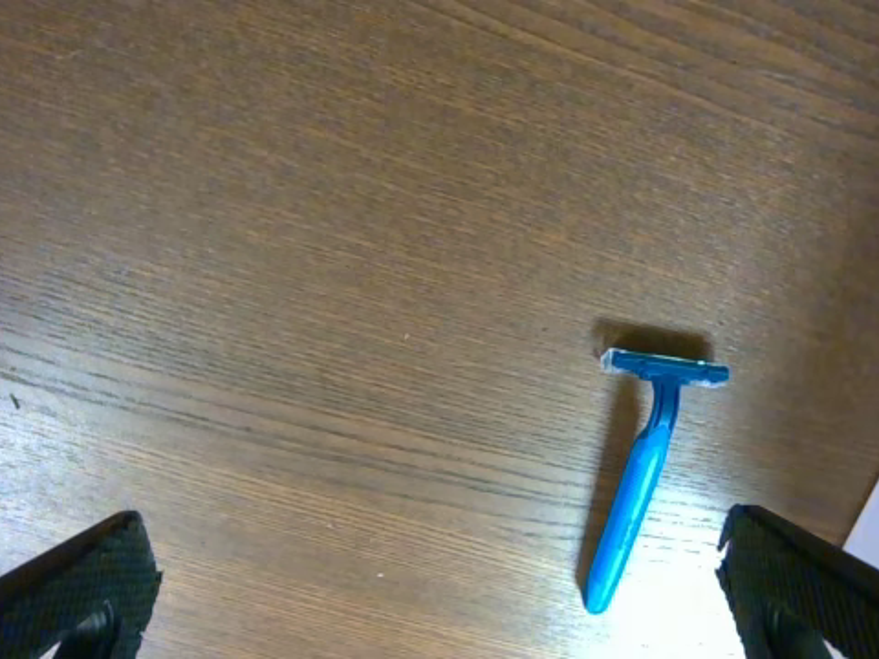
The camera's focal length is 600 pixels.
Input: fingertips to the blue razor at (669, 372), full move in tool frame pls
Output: right: 78 millimeters, down: 30 millimeters, forward: 107 millimeters
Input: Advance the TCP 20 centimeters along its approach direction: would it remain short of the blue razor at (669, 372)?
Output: no
